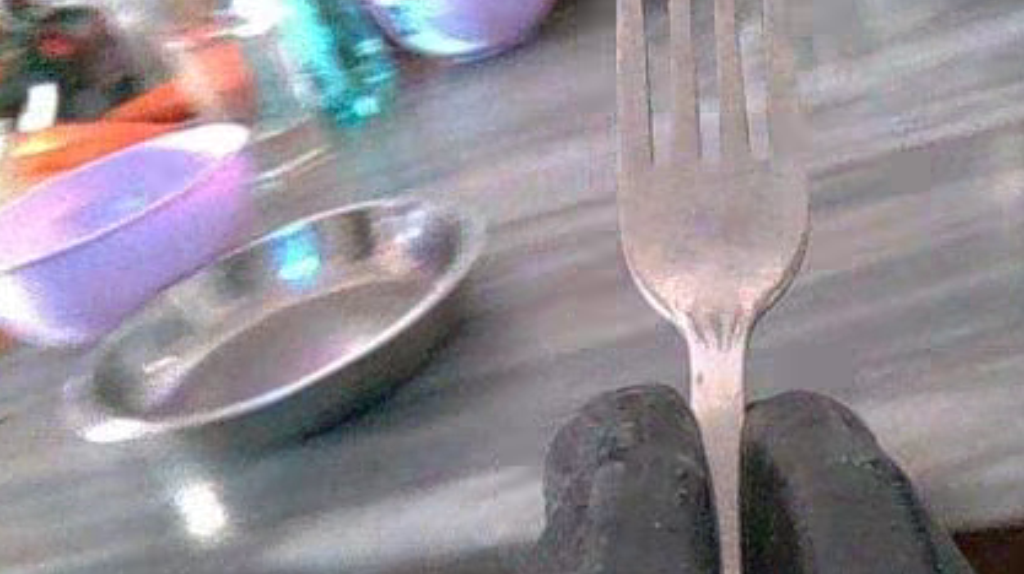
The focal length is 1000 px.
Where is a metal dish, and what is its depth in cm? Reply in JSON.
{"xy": [303, 325], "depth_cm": 39.0}
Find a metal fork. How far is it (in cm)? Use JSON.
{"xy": [710, 221], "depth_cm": 11.6}
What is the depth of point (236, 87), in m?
0.56
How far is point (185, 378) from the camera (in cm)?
37.8
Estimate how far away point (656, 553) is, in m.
0.07
